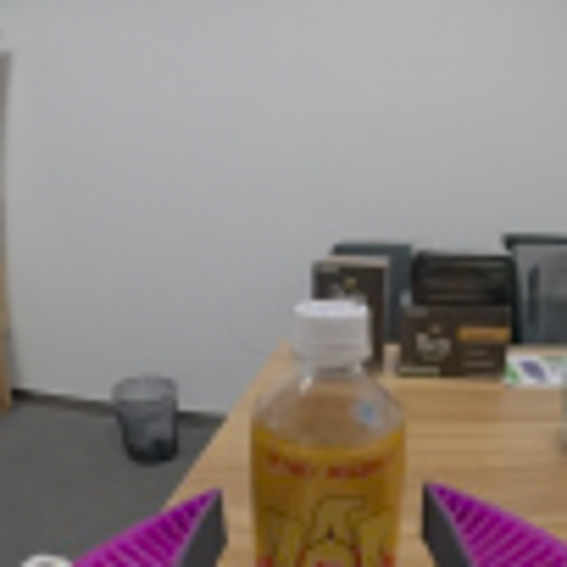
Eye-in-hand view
<question>What distance is there between the bin located at (147, 414) and the point at (191, 147) in feet? Format: JSON</question>
<answer>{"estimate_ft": 3.3}</answer>
<question>Give the depth of the point at (202, 163) relative to the camera. Use feet. Format: JSON</question>
<answer>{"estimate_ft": 6.0}</answer>
<question>Where along the depth axis is the point at (214, 375), counting from the camera in feet? Format: JSON</question>
<answer>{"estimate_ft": 6.4}</answer>
<question>What is the depth value of the bin located at (147, 414) in feet? Format: JSON</question>
<answer>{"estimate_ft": 5.4}</answer>
<question>Which sits further from the lens, the point at (503, 286) or the point at (191, 147)? Format: JSON</question>
<answer>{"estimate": "point at (191, 147)"}</answer>
